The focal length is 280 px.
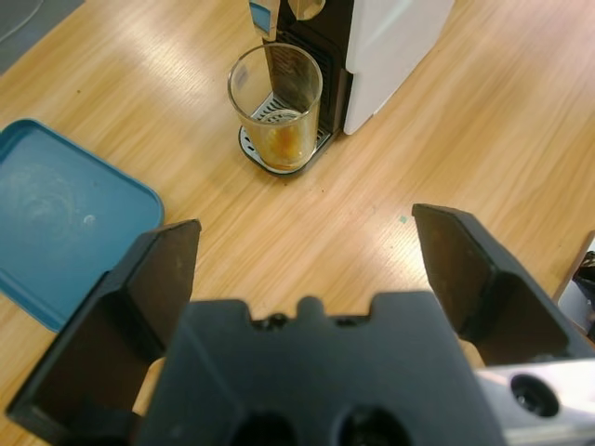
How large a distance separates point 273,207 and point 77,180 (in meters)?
0.226

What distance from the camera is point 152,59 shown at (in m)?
0.345

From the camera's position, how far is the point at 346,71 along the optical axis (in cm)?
21.6

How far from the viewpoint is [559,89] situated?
330 millimetres

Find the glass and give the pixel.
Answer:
(275, 92)

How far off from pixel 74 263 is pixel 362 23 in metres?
0.345

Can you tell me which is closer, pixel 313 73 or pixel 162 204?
pixel 313 73

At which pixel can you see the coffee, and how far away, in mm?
[285, 138], 231 mm

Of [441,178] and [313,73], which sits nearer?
[313,73]

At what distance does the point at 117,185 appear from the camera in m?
0.309

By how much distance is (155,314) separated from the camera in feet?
0.277

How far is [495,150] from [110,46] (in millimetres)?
493

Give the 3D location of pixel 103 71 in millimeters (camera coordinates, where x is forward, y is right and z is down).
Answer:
(342, -252, -214)

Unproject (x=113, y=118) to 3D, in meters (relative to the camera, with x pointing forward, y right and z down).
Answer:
(0.328, -0.228, -0.147)

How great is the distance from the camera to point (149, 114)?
32.9 centimetres

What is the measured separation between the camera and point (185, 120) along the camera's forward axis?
1.072ft

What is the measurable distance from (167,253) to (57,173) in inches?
13.08

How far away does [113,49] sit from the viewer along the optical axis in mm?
348
